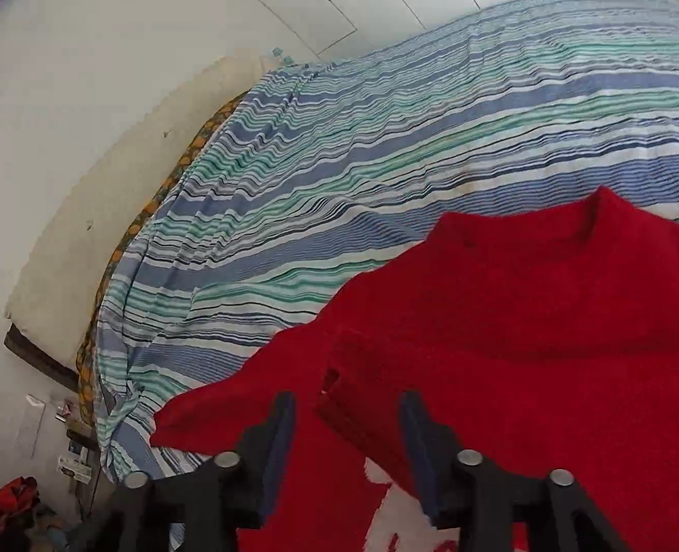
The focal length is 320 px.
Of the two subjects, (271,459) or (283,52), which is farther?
(283,52)

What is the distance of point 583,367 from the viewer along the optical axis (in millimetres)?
121

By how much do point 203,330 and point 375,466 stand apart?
1.312 feet

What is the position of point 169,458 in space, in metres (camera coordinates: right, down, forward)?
(-0.236, 0.240, 0.331)

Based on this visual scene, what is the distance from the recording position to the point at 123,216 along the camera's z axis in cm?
84.5

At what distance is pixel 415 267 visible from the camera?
251mm

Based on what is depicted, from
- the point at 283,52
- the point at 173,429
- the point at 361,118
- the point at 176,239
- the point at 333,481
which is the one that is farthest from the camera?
the point at 283,52

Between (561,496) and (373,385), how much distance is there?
15.4 cm

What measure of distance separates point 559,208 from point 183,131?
1234 mm

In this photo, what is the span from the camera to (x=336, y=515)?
0.513ft

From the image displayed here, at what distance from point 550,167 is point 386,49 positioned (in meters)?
1.217

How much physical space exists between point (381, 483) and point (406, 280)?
15.4 cm

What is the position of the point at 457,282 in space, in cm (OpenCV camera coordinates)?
(8.4, 0.3, 21.5)

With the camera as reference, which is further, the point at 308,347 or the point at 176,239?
the point at 176,239

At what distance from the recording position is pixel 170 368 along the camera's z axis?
19.50 inches

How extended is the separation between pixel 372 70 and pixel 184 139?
2.349ft

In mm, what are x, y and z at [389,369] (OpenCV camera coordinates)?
(33, 62, 201)

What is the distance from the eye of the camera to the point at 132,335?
623 mm

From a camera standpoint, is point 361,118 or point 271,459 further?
point 361,118

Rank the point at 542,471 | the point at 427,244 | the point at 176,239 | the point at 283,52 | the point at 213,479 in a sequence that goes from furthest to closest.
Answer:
the point at 283,52 > the point at 176,239 > the point at 427,244 > the point at 542,471 > the point at 213,479

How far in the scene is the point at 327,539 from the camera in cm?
14.6

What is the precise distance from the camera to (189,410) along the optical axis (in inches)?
13.51

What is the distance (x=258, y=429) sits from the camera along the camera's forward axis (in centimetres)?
8.9
